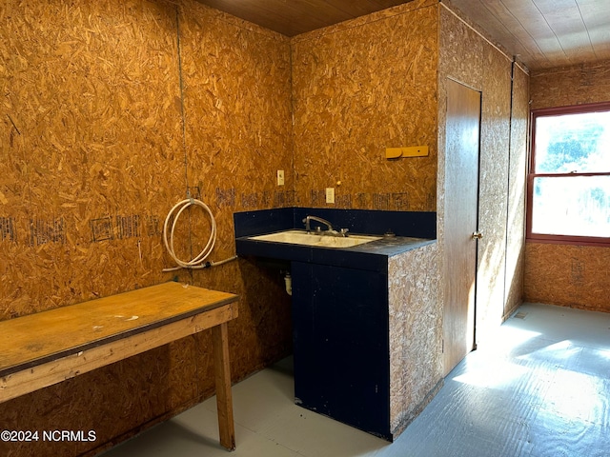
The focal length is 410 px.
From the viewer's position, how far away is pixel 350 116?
2951mm

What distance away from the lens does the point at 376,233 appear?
290 cm

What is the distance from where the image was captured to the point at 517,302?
455 cm

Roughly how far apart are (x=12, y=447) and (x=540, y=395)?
2.97 metres

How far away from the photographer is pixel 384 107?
2.78 meters

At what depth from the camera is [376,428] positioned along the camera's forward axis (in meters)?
2.31

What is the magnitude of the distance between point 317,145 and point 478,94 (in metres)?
1.29

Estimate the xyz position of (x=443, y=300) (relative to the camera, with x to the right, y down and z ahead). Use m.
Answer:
(0.94, 0.49, 2.81)

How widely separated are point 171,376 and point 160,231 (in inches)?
35.2

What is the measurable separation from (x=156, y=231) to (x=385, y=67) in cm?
181

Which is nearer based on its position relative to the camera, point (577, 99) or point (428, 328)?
point (428, 328)

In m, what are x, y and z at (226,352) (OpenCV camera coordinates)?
(-0.41, 0.65, 2.17)

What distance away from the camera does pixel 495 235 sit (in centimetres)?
376

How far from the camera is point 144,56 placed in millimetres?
2299

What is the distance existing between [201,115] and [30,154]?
3.32 ft

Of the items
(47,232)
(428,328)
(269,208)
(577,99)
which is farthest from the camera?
(577,99)

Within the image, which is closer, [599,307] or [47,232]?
[47,232]

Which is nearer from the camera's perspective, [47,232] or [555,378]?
[47,232]

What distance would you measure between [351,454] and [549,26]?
3.26 metres

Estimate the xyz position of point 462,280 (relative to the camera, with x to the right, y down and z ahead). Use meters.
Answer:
(1.19, 0.39, 3.10)

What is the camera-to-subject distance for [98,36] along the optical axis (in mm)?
2105

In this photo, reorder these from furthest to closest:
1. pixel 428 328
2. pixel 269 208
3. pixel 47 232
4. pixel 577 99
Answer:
pixel 577 99 > pixel 269 208 > pixel 428 328 > pixel 47 232

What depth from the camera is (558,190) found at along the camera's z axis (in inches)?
178
